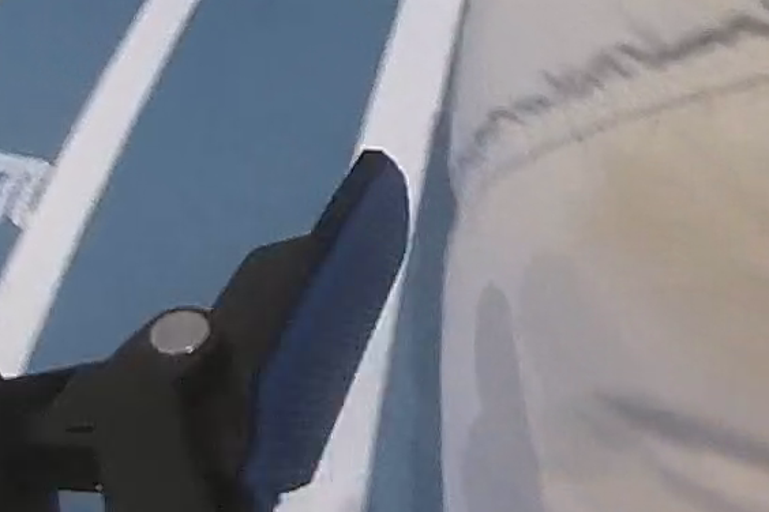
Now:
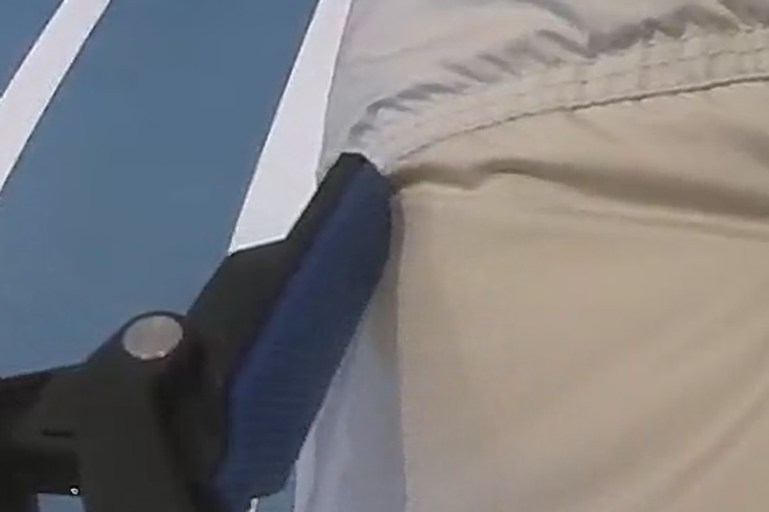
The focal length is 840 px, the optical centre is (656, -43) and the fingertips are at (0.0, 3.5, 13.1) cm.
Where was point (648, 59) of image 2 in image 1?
[705, 65]
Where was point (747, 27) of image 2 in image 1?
out of view
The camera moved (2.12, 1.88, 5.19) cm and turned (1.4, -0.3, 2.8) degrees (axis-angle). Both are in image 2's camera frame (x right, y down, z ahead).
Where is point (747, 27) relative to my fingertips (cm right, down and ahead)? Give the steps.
Match in image 1: out of view, so can't triangulate
Depth by eye: about 12.8 cm
Right of the camera = (x - centre x) * depth / focal length = (747 - 656) * 12.8 / 840 = 1.4 cm
Down from the camera = (y - centre y) * depth / focal length = (27 - (-43)) * 12.8 / 840 = 1.1 cm
Offset = (right, down, depth) - fingertips = (1.4, 1.1, 12.8) - (0.0, 3.5, 13.1) = (1.4, -2.4, -0.3) cm
If I closed now, would that point be between the fingertips? no
